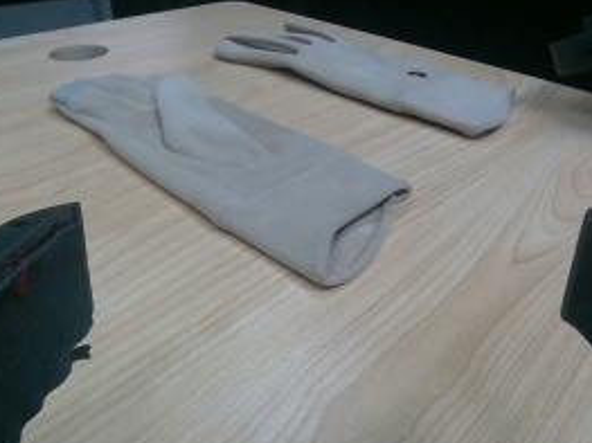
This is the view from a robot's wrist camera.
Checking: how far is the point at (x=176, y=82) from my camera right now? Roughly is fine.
32 cm
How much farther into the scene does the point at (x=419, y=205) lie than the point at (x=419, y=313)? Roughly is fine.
6 cm
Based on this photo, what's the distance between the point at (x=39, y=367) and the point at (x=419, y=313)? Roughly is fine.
14 cm
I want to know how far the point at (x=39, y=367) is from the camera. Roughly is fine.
7 cm
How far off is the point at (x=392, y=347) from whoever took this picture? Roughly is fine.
17 cm
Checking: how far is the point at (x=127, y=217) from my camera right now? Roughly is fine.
22 cm
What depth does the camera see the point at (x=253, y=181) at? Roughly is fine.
25 cm
